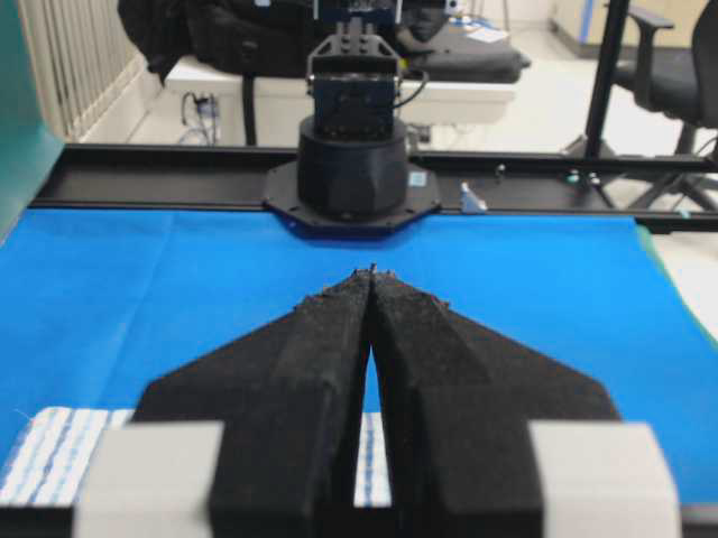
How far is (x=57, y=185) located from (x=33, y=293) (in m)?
0.236

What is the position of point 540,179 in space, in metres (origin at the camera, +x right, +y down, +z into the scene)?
(0.246, -0.108, 0.906)

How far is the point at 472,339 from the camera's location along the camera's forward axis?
103 mm

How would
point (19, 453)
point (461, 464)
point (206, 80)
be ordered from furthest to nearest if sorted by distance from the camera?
point (206, 80) > point (19, 453) > point (461, 464)

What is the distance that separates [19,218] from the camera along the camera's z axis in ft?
2.579

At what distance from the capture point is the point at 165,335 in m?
0.613

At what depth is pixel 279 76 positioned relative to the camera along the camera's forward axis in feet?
4.605

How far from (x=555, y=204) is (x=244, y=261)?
0.381m

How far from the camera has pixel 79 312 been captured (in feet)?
2.096

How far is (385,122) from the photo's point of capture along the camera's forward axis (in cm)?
68.3

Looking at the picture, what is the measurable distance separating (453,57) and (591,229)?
2.205 feet

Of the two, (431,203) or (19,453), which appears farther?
(431,203)

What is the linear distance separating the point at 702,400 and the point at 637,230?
0.281 meters

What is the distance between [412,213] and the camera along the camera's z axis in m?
0.773

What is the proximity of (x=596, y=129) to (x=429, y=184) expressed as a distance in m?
0.316

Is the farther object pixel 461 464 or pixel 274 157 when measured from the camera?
pixel 274 157

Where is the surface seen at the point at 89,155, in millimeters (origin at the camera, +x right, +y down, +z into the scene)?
(-328, -140, 909)

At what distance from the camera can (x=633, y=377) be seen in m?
0.583

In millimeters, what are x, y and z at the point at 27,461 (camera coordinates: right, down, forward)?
(-216, 134, 481)

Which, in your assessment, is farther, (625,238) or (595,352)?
(625,238)

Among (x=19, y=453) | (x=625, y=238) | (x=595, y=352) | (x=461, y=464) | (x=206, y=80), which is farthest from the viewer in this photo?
(x=206, y=80)

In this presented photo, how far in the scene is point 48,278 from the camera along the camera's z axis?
0.683m

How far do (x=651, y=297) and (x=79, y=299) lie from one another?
1.768 feet
